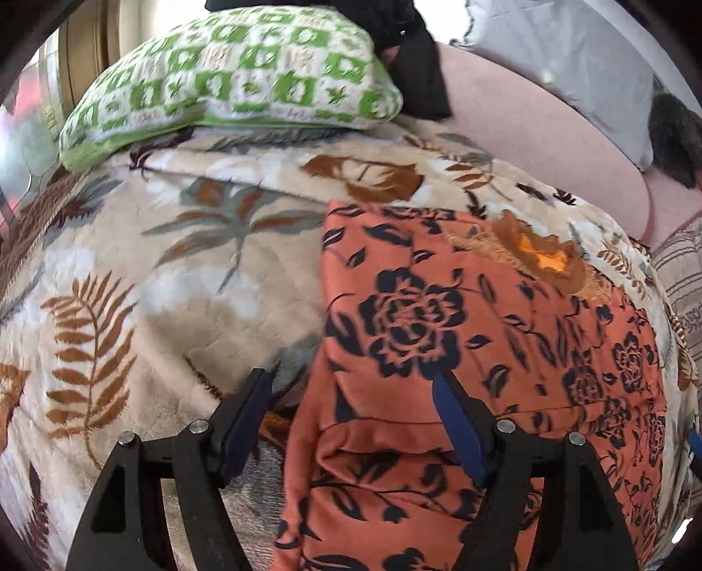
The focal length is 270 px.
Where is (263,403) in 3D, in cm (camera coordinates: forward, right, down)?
(9.6, -3.4, 4.0)

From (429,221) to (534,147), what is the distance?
32.8cm

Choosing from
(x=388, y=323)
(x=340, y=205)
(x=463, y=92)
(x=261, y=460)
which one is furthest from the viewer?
(x=463, y=92)

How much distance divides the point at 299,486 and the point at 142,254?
208 millimetres

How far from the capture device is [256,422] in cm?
8.8

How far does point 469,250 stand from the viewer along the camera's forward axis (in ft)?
0.721

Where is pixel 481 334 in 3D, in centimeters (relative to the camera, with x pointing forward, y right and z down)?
(16.2, 8.7, 2.1)

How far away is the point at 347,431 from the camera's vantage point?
4.61 inches

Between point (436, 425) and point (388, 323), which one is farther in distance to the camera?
point (388, 323)

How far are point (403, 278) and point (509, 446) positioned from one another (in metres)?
0.130

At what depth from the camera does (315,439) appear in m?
0.114

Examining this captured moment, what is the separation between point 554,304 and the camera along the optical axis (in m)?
0.196

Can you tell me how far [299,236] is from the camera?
208 millimetres

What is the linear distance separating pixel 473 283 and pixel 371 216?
0.092 meters

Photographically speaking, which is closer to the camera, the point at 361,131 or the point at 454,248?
the point at 454,248

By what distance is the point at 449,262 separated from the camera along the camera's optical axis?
7.68 inches

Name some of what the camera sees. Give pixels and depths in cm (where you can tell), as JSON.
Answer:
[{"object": "pink headboard", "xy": [540, 132], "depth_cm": 30.8}, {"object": "leaf-print blanket", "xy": [145, 264], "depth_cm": 16.9}, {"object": "orange cloth", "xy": [439, 334], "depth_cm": 15.8}, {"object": "green pillow", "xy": [228, 84]}, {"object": "black garment", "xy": [417, 66]}]

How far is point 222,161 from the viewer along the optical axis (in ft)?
0.729
